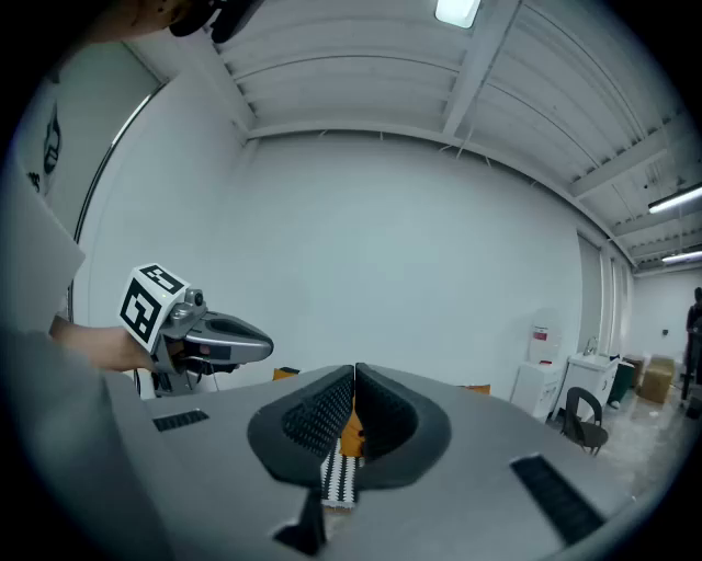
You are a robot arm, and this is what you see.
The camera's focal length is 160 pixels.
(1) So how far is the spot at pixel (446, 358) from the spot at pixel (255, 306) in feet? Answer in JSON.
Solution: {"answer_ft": 5.3}
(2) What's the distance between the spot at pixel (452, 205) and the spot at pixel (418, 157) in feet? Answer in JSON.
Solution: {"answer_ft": 2.0}
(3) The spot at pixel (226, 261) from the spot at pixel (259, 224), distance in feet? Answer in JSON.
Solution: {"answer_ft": 1.5}
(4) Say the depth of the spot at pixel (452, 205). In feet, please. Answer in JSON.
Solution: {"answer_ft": 4.3}
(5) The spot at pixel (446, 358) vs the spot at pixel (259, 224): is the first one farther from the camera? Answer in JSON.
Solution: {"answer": false}
